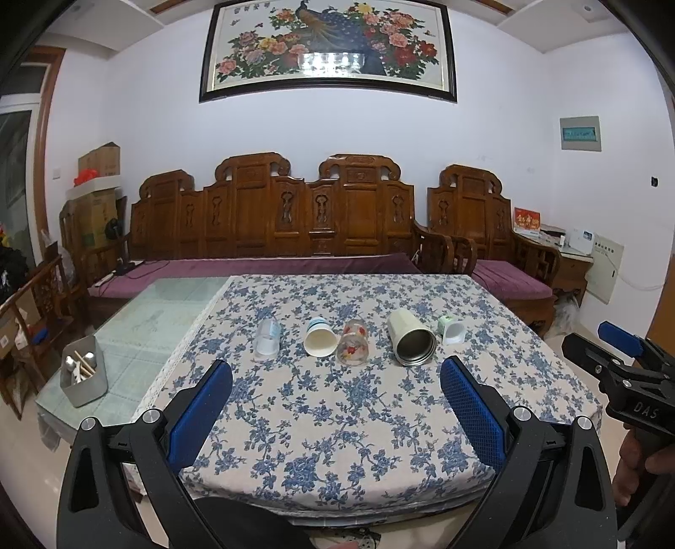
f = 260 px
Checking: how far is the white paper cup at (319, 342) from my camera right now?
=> Approximately 54.9 cm.
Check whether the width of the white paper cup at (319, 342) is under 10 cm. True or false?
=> True
